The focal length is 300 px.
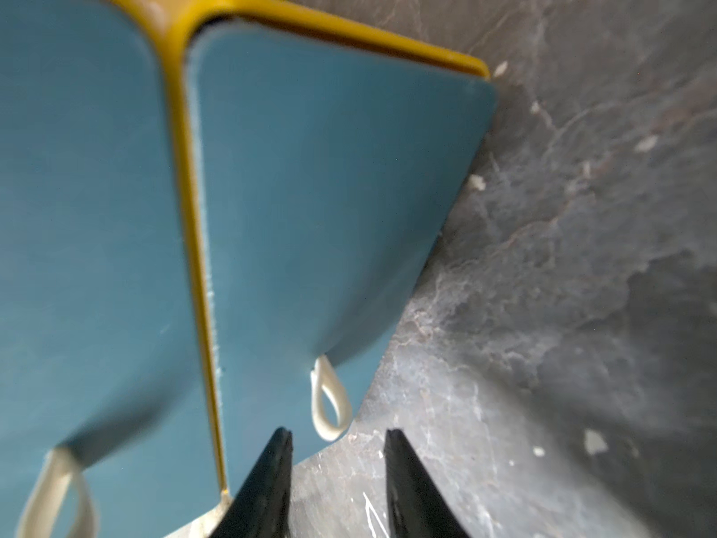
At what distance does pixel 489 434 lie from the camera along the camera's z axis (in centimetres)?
10.3

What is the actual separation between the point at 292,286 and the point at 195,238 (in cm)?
2.8

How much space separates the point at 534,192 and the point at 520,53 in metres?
0.031

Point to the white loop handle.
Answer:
(329, 400)

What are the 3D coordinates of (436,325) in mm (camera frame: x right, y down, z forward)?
(28, 19, 113)

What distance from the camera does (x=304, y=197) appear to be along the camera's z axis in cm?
6.5

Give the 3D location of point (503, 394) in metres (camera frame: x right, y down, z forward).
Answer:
(0.044, 0.036, 0.096)

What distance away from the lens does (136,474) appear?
9.7 centimetres

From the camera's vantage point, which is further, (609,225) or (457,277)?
(457,277)

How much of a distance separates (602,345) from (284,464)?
3.37 inches

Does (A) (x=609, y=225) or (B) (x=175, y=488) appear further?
(B) (x=175, y=488)

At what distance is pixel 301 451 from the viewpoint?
157mm

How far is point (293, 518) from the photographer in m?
0.363

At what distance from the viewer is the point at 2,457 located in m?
0.066

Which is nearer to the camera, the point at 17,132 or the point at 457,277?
the point at 17,132

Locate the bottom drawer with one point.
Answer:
(323, 210)

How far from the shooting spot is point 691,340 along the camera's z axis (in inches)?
2.40

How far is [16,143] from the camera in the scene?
0.038m

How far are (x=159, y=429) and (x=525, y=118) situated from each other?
0.431 ft
